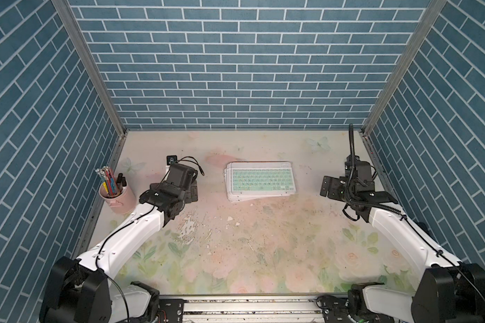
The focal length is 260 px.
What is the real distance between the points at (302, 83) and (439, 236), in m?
0.73
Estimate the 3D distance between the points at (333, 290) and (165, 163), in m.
0.78
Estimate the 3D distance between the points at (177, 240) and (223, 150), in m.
0.43
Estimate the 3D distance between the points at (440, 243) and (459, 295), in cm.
47.9
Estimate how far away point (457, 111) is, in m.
0.77
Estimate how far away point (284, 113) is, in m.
1.20
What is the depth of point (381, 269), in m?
0.84
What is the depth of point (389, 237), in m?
0.55
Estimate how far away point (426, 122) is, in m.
0.89
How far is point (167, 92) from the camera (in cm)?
110.7
